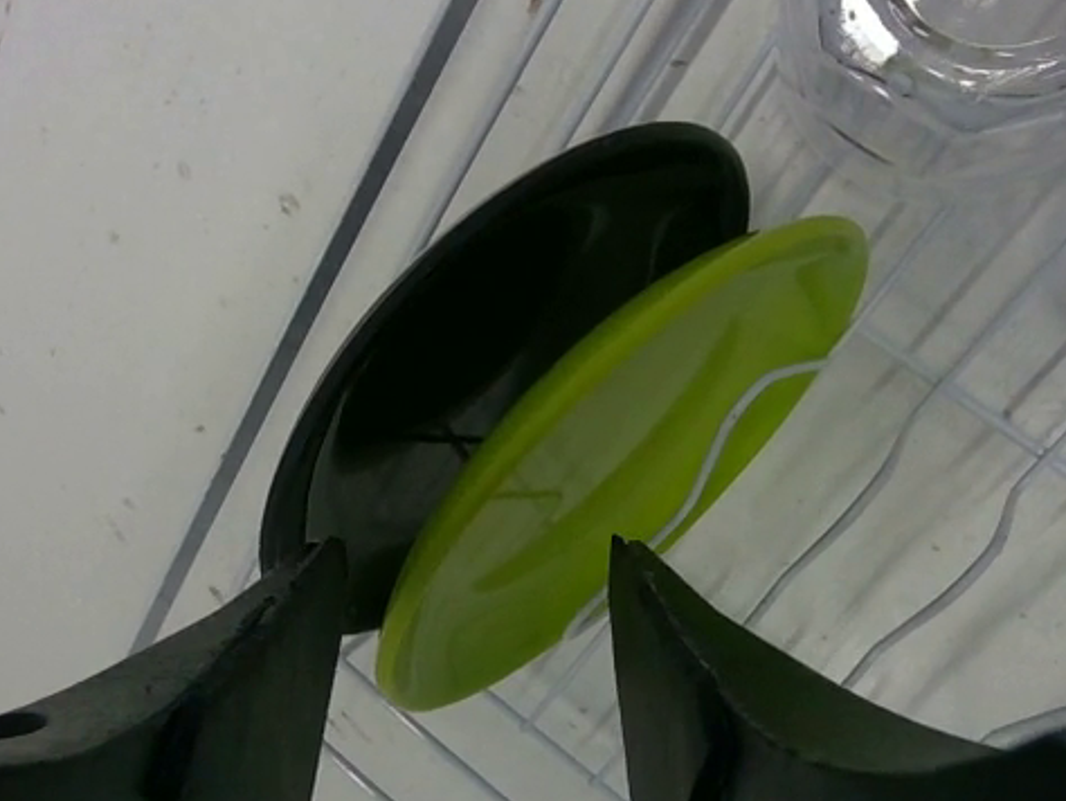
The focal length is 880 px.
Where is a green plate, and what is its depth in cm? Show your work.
Position in the image: (651, 415)
Endpoints: (381, 686), (845, 221)
Span in the image = sqrt((845 - 381)^2 + (686 - 221)^2) = 657 px
Real span: about 13.3 cm
Distance from the camera = focal length * real span / span in the image = 880 * 13.3 / 657 = 17.8 cm
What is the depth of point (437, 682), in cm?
20.2
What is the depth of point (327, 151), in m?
0.30
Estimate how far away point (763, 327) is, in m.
0.18
